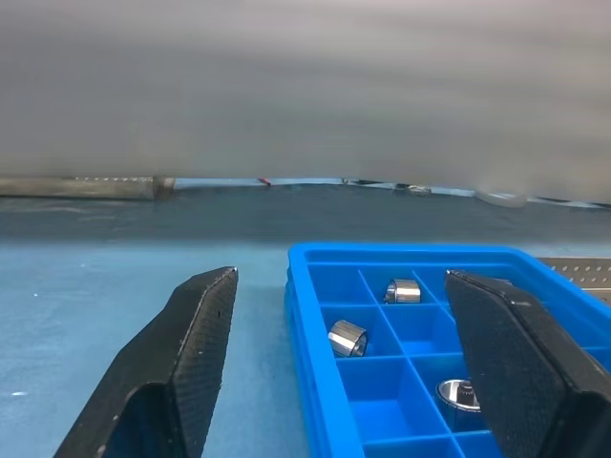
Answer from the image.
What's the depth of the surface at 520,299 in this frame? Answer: Maybe 3.2 inches.
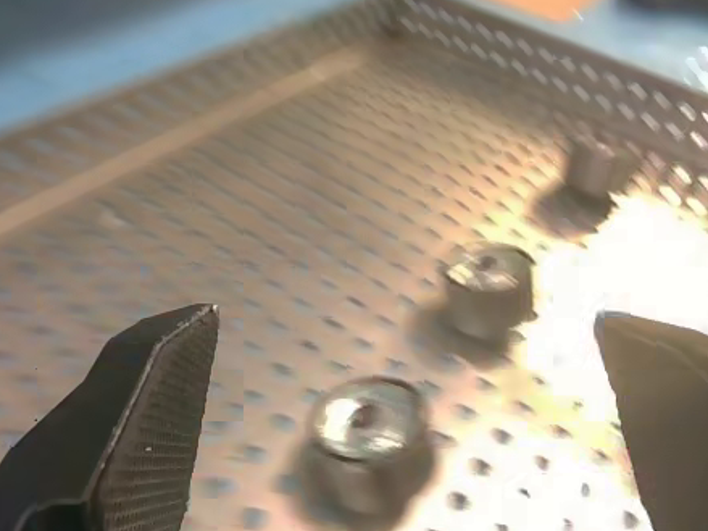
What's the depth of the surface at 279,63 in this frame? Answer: Maybe 14.5 inches.
